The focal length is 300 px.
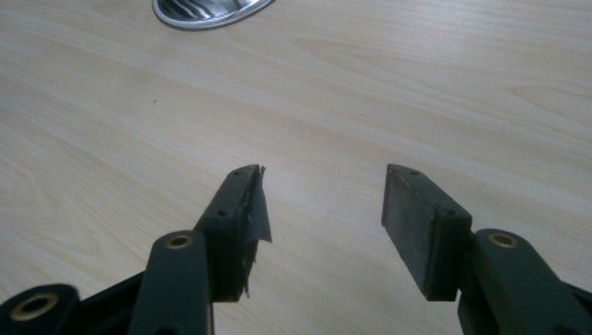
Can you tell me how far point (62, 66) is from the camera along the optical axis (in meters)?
0.270

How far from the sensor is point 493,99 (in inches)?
6.79

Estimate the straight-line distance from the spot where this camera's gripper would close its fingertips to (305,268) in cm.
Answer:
6.3

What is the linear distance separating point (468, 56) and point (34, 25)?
0.397m

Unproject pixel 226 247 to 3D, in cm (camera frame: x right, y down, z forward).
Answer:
(-1.8, 2.2, 8.2)

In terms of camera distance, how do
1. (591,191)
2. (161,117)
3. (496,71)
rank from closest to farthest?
(591,191) → (496,71) → (161,117)

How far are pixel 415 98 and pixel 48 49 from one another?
33.0 cm

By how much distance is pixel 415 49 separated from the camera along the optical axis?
0.643ft

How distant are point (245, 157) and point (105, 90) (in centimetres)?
14.6

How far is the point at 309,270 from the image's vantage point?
0.509ft

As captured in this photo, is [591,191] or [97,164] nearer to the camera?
[591,191]

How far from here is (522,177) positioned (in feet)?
0.503

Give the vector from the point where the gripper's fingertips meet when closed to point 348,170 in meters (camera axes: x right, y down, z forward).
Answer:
(0.021, -0.004, 0.061)

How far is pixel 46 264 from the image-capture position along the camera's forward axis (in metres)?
0.183

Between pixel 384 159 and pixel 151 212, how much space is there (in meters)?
0.145

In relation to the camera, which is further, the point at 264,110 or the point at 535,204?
the point at 264,110

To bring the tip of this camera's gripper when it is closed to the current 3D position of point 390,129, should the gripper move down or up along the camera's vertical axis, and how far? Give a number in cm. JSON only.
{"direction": "up", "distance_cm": 2.9}

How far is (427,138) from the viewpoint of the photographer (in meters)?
0.172

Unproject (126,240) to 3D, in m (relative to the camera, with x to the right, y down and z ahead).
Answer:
(-0.103, 0.045, 0.183)

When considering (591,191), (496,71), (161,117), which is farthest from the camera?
(161,117)

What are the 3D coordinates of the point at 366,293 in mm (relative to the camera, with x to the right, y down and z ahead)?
(34, 60, 144)

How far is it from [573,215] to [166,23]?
0.305 metres

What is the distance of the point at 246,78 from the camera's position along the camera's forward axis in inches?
8.55

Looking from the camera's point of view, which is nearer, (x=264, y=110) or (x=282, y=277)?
(x=282, y=277)

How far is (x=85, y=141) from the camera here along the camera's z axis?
8.91 inches

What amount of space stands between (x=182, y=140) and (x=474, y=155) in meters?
0.180

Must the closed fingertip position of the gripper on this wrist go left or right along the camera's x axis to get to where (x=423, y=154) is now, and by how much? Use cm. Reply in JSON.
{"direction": "right", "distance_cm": 6.3}
